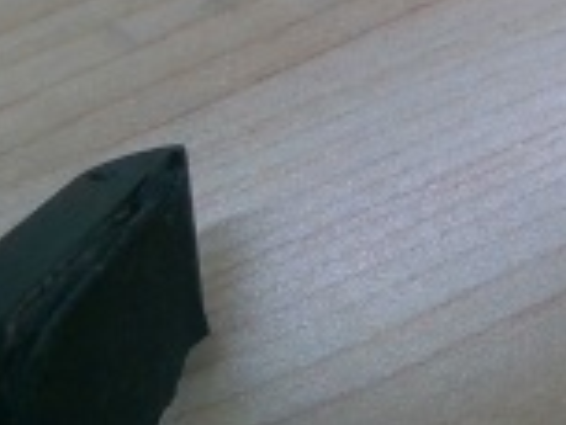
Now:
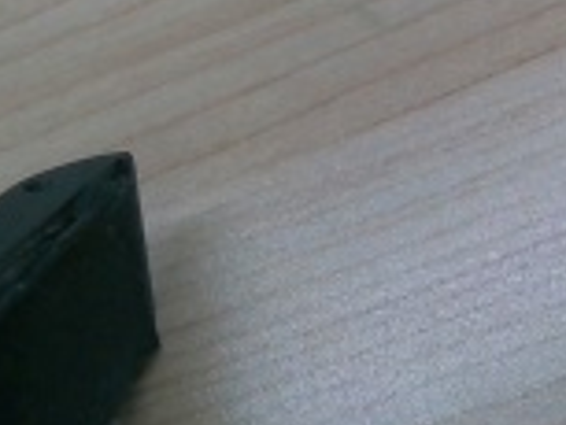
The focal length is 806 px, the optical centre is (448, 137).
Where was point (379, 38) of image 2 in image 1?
[127, 56]
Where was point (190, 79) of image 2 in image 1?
out of view
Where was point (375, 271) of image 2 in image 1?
hidden
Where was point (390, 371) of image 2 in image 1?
hidden
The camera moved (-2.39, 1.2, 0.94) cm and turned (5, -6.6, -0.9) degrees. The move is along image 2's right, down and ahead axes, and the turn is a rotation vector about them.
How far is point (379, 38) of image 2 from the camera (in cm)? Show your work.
Same point in image 1: (127, 56)
Lens distortion: small
Corrected for the turn = (127, 56) rotated by (-5, 6.6, 0.9) degrees = (232, 124)
Disparity in x = 232 - 379 = -147 px
Pixels from centre = 232 - 448 = -216 px
Depth = (focal length × move right - pixels from centre × move ahead) / disparity = (806 × (-2.39) - (-216) × 0.94) / (-147) = (-1926.34 - (-203.04)) / (-147) = -1723.3 / (-147) = 11.7 cm
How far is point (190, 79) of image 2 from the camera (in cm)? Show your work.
Same point in image 1: out of view, so can't triangulate
Depth by eye ≈ 11.3 cm
